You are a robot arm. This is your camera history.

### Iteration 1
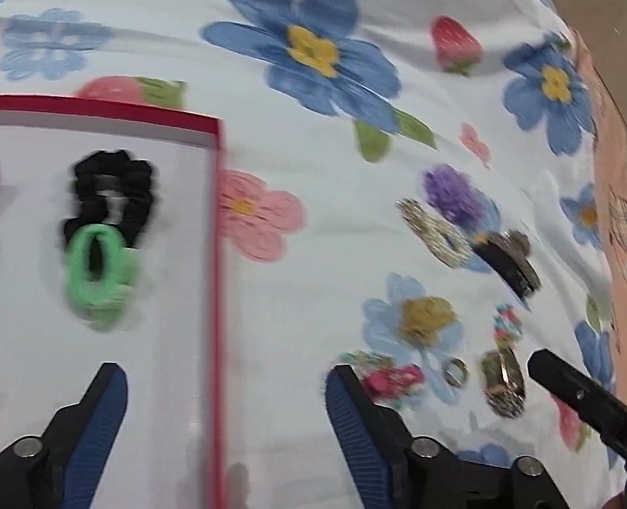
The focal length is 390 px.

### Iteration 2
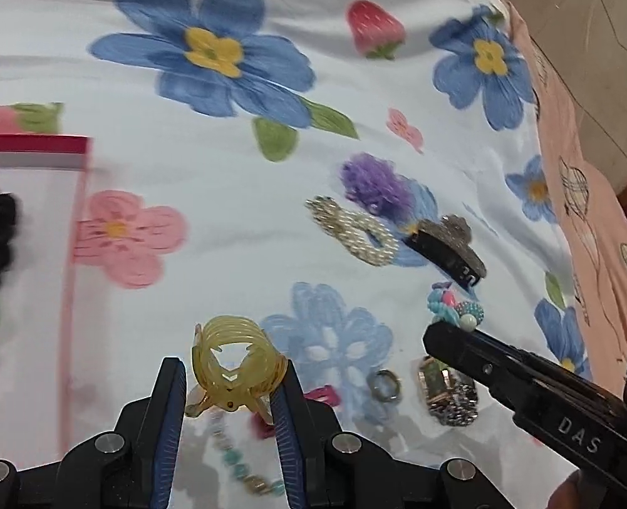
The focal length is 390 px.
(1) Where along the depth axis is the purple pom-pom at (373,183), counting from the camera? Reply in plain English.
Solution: Maybe 382 mm.
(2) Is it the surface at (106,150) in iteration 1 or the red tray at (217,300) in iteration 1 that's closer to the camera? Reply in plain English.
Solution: I'd say the red tray at (217,300) in iteration 1.
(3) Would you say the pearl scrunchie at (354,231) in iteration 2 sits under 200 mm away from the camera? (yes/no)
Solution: no
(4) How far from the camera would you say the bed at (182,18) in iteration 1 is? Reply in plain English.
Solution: 357 mm.
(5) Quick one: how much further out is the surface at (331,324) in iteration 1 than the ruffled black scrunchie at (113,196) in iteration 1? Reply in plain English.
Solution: My estimate is 38 mm.
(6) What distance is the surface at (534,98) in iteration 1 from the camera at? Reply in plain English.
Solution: 621 mm, roughly.
